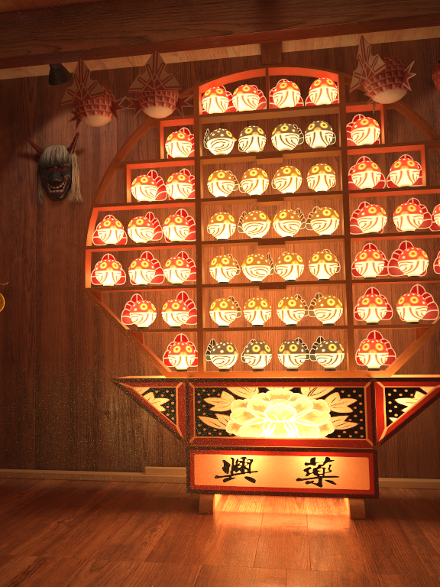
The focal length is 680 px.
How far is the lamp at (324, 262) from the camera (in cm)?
334.8
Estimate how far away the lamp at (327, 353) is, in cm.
331.0
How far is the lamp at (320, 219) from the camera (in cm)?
336.6
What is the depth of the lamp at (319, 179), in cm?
338.4
